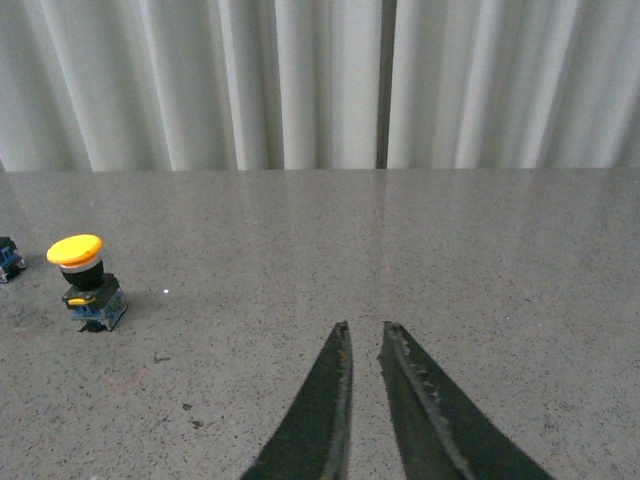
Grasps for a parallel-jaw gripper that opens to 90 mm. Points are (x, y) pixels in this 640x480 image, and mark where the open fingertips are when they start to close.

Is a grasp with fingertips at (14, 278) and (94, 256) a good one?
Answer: No

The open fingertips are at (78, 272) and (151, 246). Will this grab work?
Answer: No

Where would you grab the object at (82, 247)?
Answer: [[44, 291], [124, 266]]

